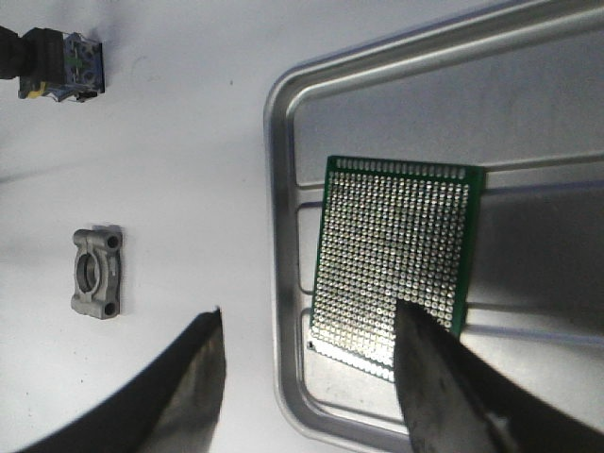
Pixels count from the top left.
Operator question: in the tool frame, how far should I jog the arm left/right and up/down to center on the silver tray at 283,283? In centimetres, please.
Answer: To center the silver tray at 283,283 on the tool axis, the gripper moves 0.9 centimeters left and 2.9 centimeters down.
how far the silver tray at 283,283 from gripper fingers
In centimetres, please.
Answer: The Euclidean distance from the gripper fingertips to the silver tray at 283,283 is 8.8 centimeters.
